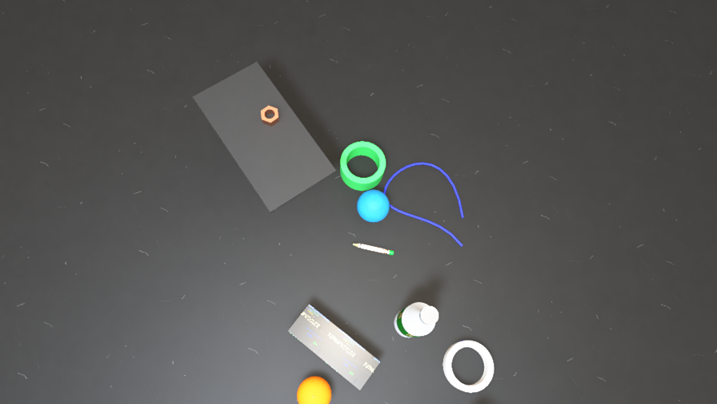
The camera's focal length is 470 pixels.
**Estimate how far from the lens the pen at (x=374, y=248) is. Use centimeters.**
102.8

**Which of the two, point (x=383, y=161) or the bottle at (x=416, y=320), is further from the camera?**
point (x=383, y=161)

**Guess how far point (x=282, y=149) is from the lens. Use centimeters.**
89.2

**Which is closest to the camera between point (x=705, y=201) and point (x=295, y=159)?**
point (x=295, y=159)

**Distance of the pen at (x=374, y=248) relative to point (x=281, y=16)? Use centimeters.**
65.7

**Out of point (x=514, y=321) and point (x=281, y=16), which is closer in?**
point (x=514, y=321)

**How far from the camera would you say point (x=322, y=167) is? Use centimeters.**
88.5

